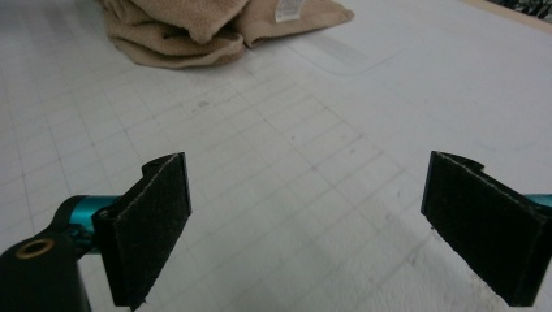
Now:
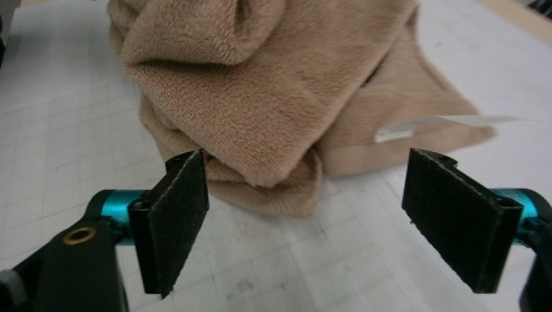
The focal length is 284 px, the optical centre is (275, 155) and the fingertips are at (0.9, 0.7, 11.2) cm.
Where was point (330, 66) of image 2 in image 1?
out of view
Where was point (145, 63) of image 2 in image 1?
out of view
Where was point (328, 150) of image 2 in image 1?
[245, 26]
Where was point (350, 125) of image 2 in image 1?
[257, 9]
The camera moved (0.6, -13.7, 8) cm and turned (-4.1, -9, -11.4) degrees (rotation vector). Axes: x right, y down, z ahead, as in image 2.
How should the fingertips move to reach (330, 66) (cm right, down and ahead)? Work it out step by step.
Match in image 1: out of view, so can't triangulate
Depth ≈ 18.7 cm
Right of the camera = (x - centre x) * depth / focal length = (330 - 275) * 18.7 / 284 = 3.6 cm
Down from the camera = (y - centre y) * depth / focal length = (66 - 155) * 18.7 / 284 = -5.9 cm
Offset = (right, down, depth) - fingertips = (3.6, -5.9, 18.7) - (0.9, 0.7, 11.2) = (2.7, -6.6, 7.5) cm
Would the fingertips close on that exact spot? no
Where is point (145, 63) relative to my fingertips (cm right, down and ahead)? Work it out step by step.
Match in image 1: out of view, so can't triangulate
Depth ≈ 18.0 cm
Right of the camera = (x - centre x) * depth / focal length = (145 - 275) * 18.0 / 284 = -8.2 cm
Down from the camera = (y - centre y) * depth / focal length = (63 - 155) * 18.0 / 284 = -5.8 cm
Offset = (right, down, depth) - fingertips = (-8.2, -5.8, 18.0) - (0.9, 0.7, 11.2) = (-9.1, -6.5, 6.8) cm
Would the fingertips close on that exact spot? no
